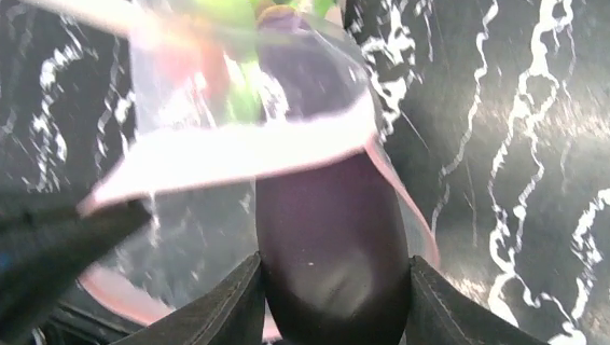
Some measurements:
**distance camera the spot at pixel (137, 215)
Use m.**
0.159

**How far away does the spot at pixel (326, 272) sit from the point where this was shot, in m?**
0.120

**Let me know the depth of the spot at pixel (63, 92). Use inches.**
19.4

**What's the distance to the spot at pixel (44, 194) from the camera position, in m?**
0.143

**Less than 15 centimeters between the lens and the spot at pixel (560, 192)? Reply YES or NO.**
NO

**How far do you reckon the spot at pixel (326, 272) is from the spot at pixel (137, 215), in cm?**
7.3

